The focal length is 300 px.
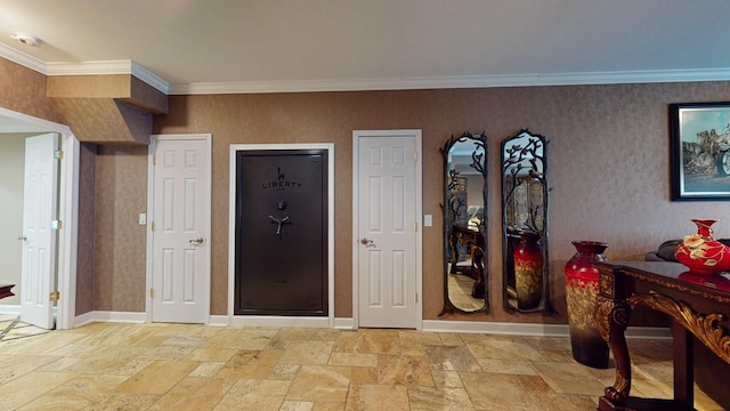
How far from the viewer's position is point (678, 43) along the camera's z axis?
251cm

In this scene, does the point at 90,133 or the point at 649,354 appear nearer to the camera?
the point at 649,354

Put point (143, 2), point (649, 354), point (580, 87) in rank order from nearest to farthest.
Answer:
point (143, 2) < point (649, 354) < point (580, 87)

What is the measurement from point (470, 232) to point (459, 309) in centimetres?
82

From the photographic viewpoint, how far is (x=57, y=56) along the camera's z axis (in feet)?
9.08

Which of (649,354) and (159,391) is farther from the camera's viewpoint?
(649,354)

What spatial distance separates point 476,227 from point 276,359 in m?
2.29

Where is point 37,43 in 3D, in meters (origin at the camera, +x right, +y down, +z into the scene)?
(-2.80, -1.38, 2.53)

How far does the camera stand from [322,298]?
3209mm

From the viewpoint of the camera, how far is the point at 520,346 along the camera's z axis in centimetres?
278

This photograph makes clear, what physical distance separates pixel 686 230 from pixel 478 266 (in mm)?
2073

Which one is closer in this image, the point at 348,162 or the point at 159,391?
the point at 159,391

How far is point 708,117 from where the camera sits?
297 cm

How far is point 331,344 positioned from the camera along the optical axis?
2.79 meters

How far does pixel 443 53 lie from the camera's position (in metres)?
2.67

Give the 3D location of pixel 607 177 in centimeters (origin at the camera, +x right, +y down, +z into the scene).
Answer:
(250, -29, 305)

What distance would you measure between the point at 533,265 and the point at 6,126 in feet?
20.1

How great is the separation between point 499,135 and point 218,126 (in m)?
3.08

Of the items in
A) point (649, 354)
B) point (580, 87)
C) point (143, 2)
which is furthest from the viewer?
point (580, 87)

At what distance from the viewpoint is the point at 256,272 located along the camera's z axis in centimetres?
327

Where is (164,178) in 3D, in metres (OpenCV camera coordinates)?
(-2.26, -0.30, 3.33)

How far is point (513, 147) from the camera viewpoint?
3.11 metres

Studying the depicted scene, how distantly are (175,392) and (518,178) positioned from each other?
3486mm
